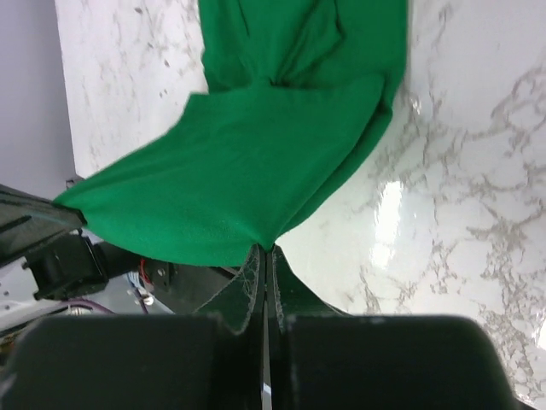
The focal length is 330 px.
**Question:** Say whether pixel (116, 102) is located less than 700 millimeters from the camera that shot this. Return JSON.
**Answer:** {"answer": true}

**Question:** Say whether pixel (183, 205) is located less than 100 millimeters from the camera that shot this. Return JSON.
**Answer:** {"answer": false}

**Question:** Say whether pixel (380, 207) is located less than 650 millimeters from the camera that shot this. Return JSON.
**Answer:** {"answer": true}

**Question:** Say whether pixel (107, 69) is located less than 700 millimeters from the camera that shot this. Return JSON.
**Answer:** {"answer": true}

**Question:** Say whether pixel (406, 69) is located less than 100 millimeters from the camera that shot this. Return JSON.
**Answer:** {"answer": false}

**Question:** Say whether pixel (425, 39) is located less than 140 millimeters from the camera that shot this. Return JSON.
**Answer:** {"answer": false}

**Question:** Please tell me the depth of pixel (360, 260) as seen from the camera. Answer in mm. Return JSON.
**Answer:** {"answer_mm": 295}

**Question:** Distance between pixel (183, 205) and pixel (360, 260) please
Answer in mm. Return JSON.
**Answer:** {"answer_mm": 167}

